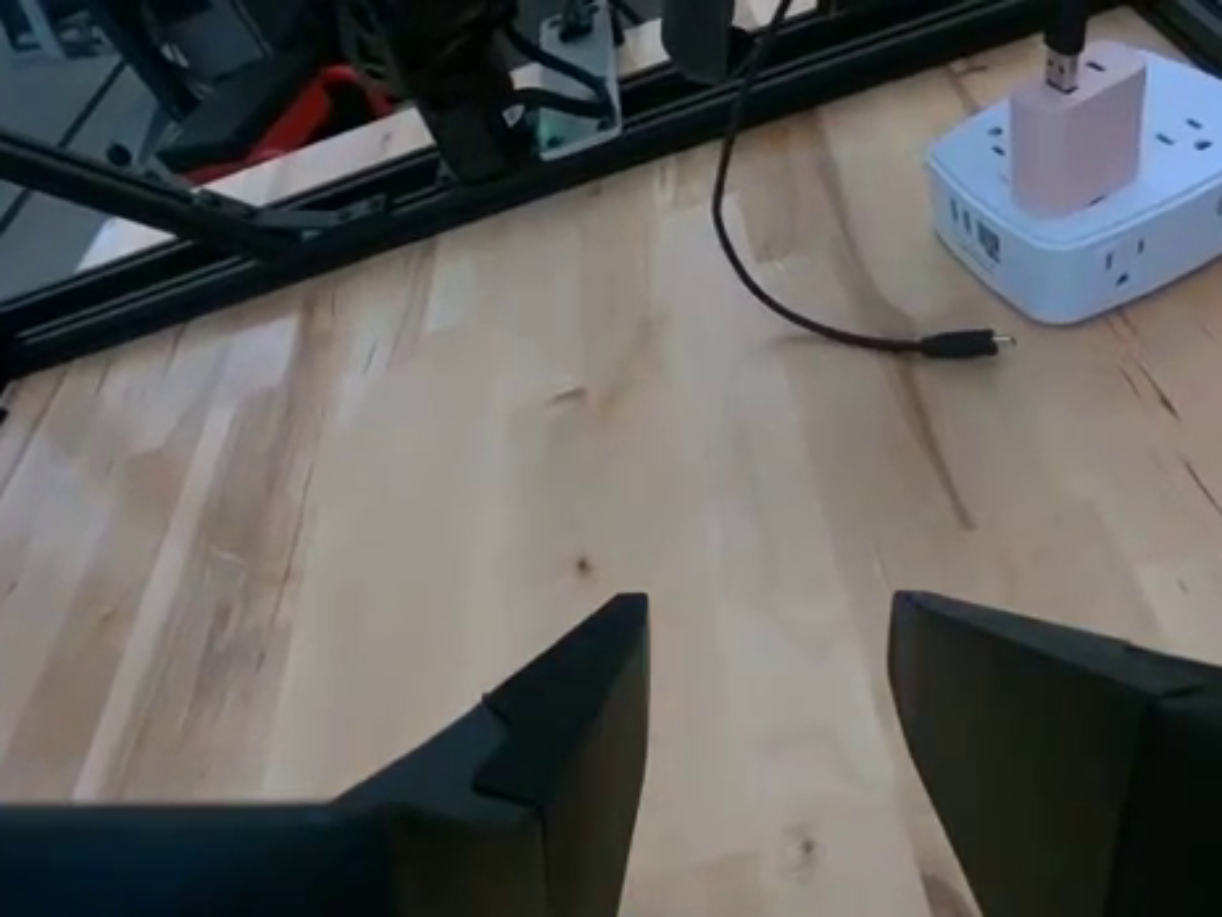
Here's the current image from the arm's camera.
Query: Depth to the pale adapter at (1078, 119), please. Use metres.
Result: 0.29 metres
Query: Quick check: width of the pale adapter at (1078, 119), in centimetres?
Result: 5 centimetres
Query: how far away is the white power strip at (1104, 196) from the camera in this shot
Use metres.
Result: 0.31 metres
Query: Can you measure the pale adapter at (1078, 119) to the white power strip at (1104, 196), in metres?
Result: 0.04 metres
